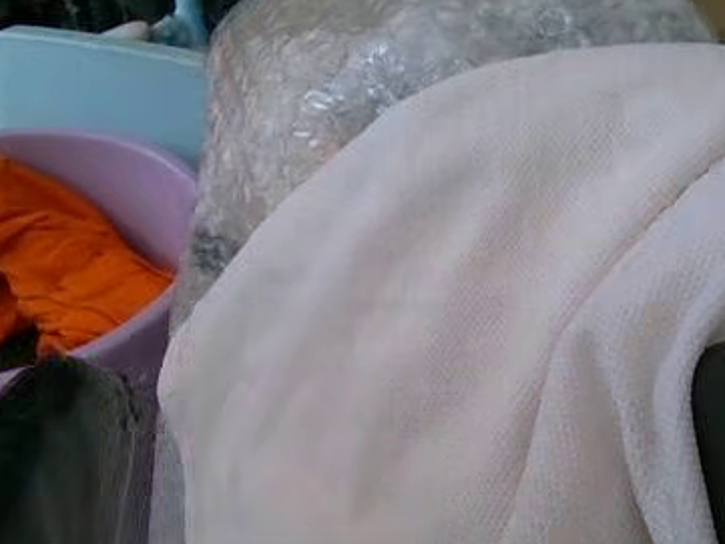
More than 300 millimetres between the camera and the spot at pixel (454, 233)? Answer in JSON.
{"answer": false}

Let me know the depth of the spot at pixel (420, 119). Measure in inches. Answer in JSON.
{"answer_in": 6.1}

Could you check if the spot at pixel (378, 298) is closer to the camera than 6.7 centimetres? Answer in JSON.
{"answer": false}

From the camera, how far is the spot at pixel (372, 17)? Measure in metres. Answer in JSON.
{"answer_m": 0.229}

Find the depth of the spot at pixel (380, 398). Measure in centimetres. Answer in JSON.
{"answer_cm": 13.9}

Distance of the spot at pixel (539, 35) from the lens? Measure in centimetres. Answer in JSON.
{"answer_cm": 20.1}

